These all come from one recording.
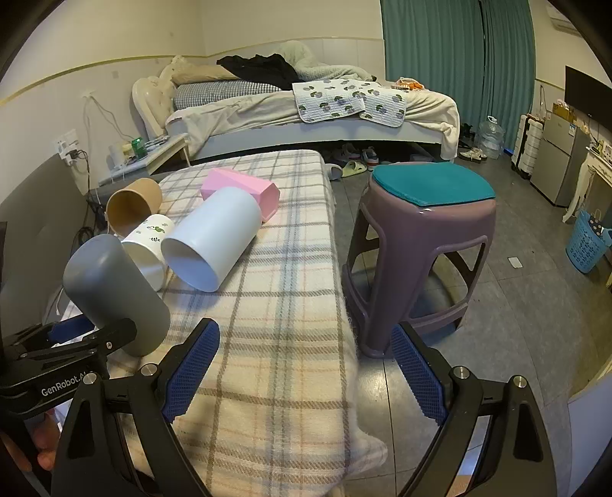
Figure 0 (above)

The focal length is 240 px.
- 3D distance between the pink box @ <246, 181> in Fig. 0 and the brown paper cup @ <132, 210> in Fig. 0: 25.3 cm
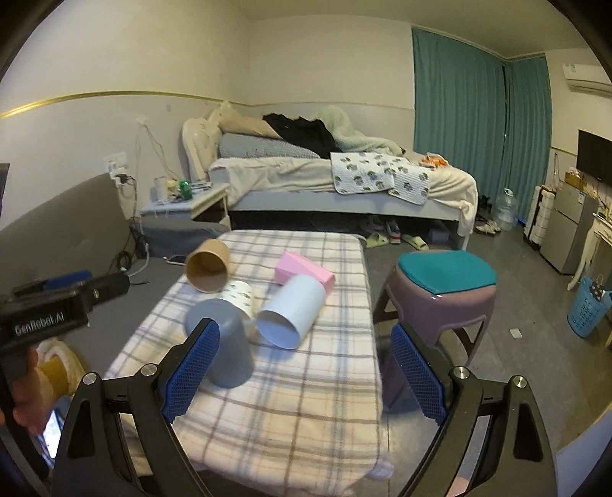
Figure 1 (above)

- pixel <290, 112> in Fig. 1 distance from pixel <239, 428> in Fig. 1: 302.6 cm
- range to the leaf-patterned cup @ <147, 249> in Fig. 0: 19.7 cm
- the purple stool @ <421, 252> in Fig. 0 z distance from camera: 42.0 cm
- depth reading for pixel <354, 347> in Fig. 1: 31.8 cm
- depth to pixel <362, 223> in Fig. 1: 185.3 cm
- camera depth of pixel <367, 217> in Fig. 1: 182.9 cm
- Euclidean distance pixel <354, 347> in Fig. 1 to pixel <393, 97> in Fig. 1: 304.1 cm
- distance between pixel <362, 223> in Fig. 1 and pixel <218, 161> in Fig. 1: 121.5 cm
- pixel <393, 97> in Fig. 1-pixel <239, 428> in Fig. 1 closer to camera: Pixel <239, 428> in Fig. 1
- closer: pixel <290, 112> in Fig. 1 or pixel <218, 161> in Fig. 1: Pixel <218, 161> in Fig. 1
